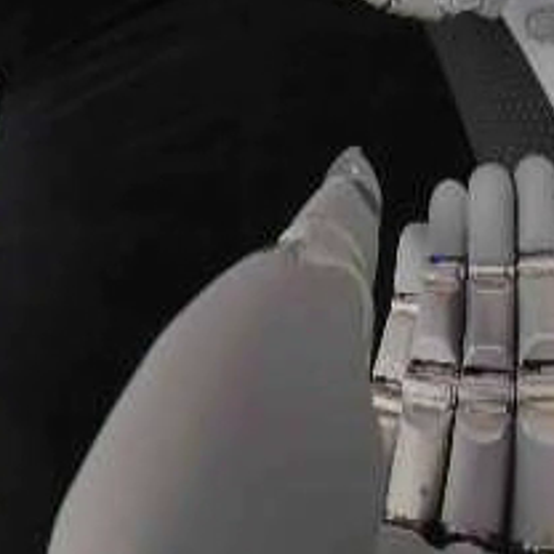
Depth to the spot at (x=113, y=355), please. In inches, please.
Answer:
Roughly 31.5 inches.
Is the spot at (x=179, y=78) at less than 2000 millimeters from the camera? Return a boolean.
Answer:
True
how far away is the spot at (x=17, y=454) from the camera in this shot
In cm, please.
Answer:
That's 75.3 centimeters.
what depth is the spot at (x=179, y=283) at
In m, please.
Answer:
0.829 meters.
